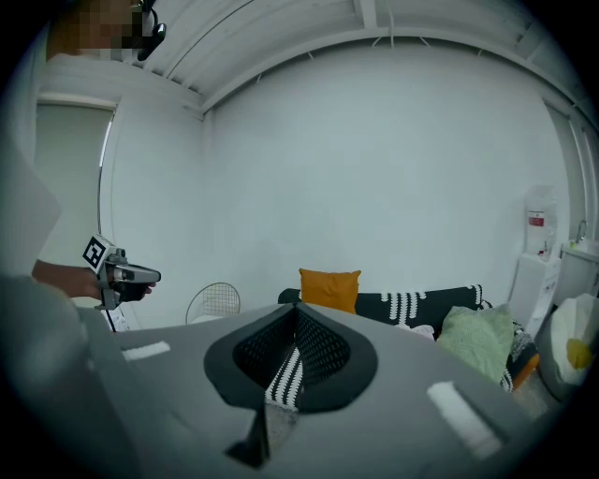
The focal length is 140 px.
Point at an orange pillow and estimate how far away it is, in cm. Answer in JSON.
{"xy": [328, 287], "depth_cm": 96.4}
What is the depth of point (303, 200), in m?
1.194
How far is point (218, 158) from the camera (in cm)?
142.5
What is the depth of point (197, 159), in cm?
141.0
